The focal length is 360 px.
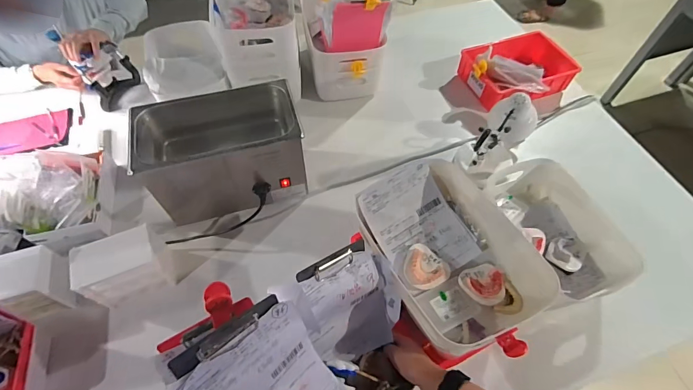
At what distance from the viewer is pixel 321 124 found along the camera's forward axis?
3.755 feet

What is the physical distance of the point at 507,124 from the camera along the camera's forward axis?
93.6 cm

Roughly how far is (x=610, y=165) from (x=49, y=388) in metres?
1.353

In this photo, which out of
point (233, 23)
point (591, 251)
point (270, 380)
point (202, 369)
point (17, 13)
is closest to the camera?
point (202, 369)

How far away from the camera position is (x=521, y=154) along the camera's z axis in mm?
1029

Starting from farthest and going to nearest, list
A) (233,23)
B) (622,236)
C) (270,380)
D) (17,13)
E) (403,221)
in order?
(17,13) → (233,23) → (622,236) → (403,221) → (270,380)

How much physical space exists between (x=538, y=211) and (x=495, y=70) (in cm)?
42.6

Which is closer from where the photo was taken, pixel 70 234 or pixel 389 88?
pixel 70 234

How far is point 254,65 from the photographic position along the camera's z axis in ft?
3.075

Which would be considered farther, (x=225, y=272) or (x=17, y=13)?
(x=17, y=13)

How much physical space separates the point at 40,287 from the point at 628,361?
6.805 feet

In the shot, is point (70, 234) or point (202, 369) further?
point (70, 234)

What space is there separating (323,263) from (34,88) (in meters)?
1.141

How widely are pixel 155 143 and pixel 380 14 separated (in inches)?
24.27

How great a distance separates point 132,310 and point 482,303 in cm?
68.8

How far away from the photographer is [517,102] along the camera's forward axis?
87.7 centimetres

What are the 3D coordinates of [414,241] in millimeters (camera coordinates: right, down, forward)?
(126, 86, 667)

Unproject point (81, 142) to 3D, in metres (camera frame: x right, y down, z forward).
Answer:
(-0.713, -0.142, 0.968)

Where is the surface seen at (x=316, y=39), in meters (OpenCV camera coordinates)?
(-0.094, -0.482, 1.116)

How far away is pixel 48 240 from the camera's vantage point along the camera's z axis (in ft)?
2.618

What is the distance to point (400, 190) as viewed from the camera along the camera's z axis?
659 mm

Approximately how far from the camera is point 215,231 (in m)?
0.850

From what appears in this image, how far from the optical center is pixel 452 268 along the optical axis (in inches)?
25.74
